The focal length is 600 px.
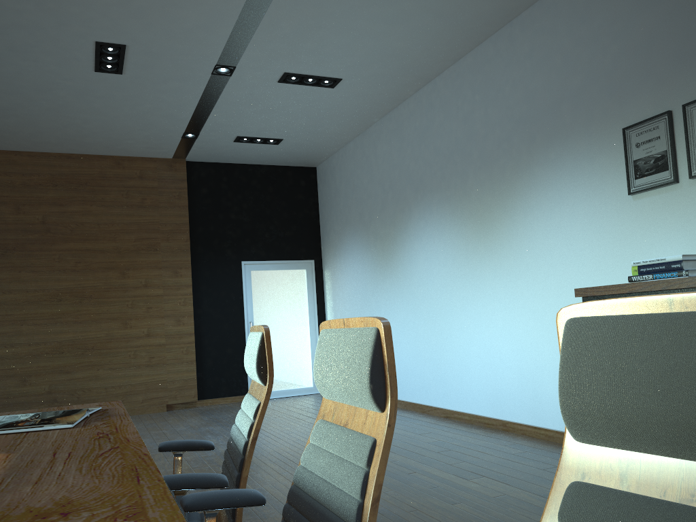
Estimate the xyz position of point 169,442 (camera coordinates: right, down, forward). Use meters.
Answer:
(-0.71, 0.61, 2.39)

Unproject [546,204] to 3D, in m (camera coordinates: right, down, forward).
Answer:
(1.68, -0.71, 5.07)

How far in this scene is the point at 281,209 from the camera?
31.8ft

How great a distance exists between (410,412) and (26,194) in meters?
5.89

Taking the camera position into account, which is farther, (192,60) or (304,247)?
(304,247)

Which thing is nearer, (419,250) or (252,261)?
(419,250)

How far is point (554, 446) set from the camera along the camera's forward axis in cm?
488

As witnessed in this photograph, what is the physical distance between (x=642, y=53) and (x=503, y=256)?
2.06 meters

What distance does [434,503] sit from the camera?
11.8 ft

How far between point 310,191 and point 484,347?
4953 mm

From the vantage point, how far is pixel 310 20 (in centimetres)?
517

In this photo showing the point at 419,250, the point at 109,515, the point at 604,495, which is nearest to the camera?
the point at 604,495

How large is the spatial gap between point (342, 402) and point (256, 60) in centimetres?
513

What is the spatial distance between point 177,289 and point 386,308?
3.18m

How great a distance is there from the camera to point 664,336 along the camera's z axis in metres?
0.77

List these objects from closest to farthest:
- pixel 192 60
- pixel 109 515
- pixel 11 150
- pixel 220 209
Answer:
pixel 109 515 → pixel 192 60 → pixel 11 150 → pixel 220 209

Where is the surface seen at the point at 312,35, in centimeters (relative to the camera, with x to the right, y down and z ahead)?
(-32, -229, 542)

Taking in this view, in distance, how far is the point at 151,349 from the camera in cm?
864

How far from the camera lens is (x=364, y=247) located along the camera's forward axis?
8391mm

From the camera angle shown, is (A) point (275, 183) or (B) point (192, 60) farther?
(A) point (275, 183)

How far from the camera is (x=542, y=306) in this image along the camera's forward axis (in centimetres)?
516

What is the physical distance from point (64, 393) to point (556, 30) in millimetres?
7321

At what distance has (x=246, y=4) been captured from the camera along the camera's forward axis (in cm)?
485
